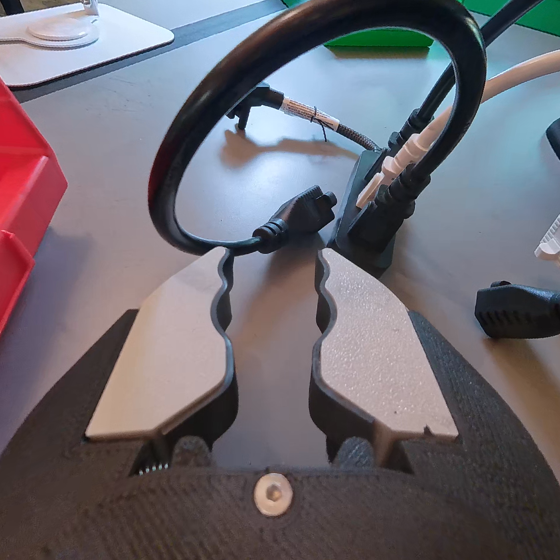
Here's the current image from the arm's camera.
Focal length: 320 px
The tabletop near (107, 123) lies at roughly twenty-nine centimetres from the camera.
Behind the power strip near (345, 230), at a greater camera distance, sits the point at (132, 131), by seven centimetres.
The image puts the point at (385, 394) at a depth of seven centimetres.
